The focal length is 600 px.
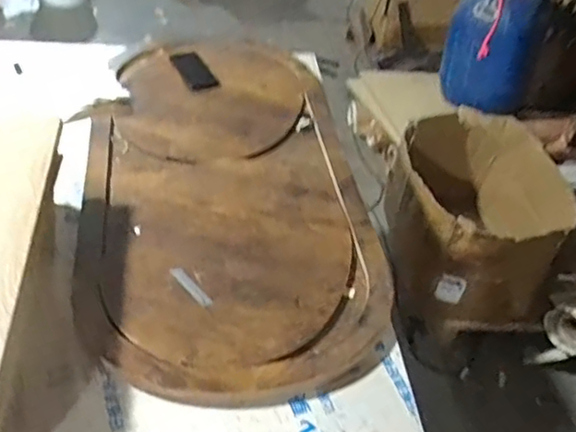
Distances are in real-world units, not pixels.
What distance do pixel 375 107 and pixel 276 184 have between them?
1304mm

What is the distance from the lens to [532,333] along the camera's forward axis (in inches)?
79.99

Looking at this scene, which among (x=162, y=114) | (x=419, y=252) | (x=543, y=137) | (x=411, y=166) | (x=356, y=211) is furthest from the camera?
(x=543, y=137)

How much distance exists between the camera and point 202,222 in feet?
3.76

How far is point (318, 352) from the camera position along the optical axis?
971 mm

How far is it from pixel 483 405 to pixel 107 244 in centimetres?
156.7

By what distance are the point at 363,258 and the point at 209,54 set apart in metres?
0.73

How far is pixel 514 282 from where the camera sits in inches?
71.55

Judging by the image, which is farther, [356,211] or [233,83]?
[233,83]

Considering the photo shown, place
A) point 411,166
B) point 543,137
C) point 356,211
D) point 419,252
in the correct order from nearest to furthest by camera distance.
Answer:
point 356,211, point 411,166, point 419,252, point 543,137

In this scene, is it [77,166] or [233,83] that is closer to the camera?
[77,166]

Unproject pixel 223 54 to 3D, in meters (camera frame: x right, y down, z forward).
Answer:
(-0.165, -0.418, 1.546)

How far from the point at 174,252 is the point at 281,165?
1.155ft

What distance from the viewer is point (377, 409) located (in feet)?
3.06

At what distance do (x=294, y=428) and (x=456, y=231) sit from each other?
3.316 ft

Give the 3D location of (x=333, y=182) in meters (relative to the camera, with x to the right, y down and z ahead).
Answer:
(0.097, -0.072, 1.274)

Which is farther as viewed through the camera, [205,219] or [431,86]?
[431,86]

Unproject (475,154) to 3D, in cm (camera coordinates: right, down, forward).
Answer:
(67.4, -22.0, 215.3)

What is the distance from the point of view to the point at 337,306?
103.5cm

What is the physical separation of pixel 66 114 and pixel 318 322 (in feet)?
2.54

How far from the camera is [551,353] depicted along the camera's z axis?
6.741ft

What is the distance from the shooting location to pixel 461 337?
6.915 ft

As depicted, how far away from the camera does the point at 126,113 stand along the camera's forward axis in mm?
1380
